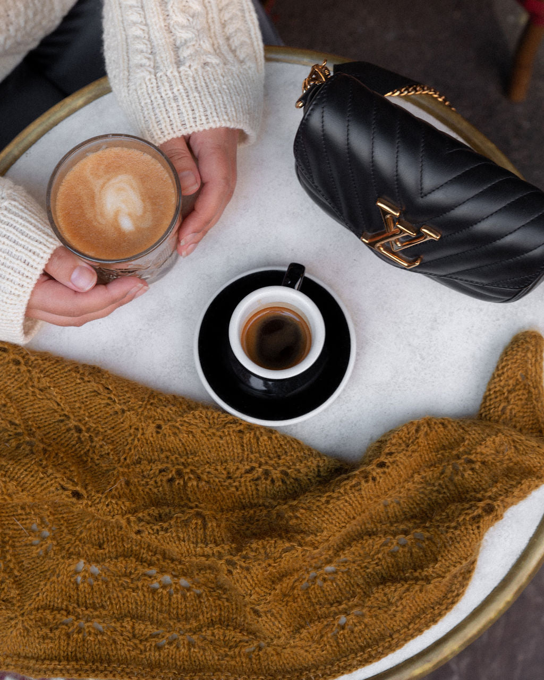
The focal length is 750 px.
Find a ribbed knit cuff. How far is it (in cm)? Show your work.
Pixel: (194, 102)
Edges: (122, 106), (262, 98)
Apparent size = sqrt((262 - 122)^2 + (106 - 98)^2) = 140 px
Real size: about 10.0 cm
Distance from the camera = focal length * real size / apparent size = 750 * 10.0 / 140 = 53.6 cm
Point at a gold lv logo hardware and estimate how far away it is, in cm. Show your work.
Pixel: (398, 235)
Edges: (376, 204), (421, 257)
Apparent size = sqrt((421 - 376)^2 + (257 - 204)^2) = 70 px
Real size: about 4.3 cm
Distance from the camera = focal length * real size / apparent size = 750 * 4.3 / 70 = 46.1 cm
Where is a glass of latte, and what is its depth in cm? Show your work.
Pixel: (117, 206)
Edges: (83, 142), (155, 279)
Apparent size = sqrt((155 - 83)^2 + (279 - 142)^2) = 155 px
Real size: about 10.4 cm
Distance from the camera = focal length * real size / apparent size = 750 * 10.4 / 155 = 50.3 cm
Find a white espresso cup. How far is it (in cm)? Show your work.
Pixel: (277, 329)
Edges: (261, 376), (299, 265)
Apparent size = sqrt((299 - 261)^2 + (376 - 265)^2) = 117 px
Real size: about 8.3 cm
Distance from the camera = focal length * real size / apparent size = 750 * 8.3 / 117 = 53.2 cm
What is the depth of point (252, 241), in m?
0.57
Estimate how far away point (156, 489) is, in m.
0.53
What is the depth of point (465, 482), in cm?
51.4
